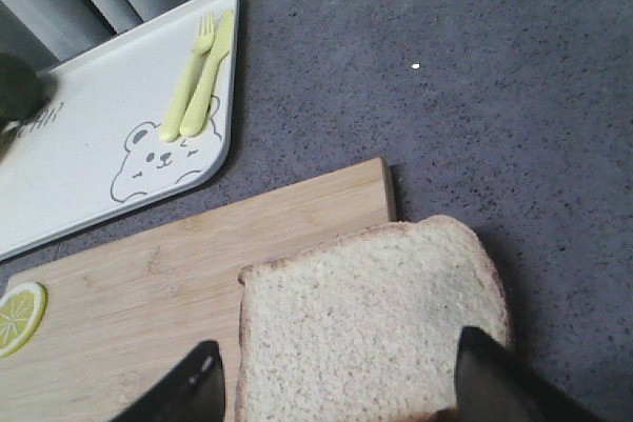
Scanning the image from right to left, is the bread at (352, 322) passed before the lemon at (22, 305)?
Yes.
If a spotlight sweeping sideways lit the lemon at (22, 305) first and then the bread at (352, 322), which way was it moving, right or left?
Right.
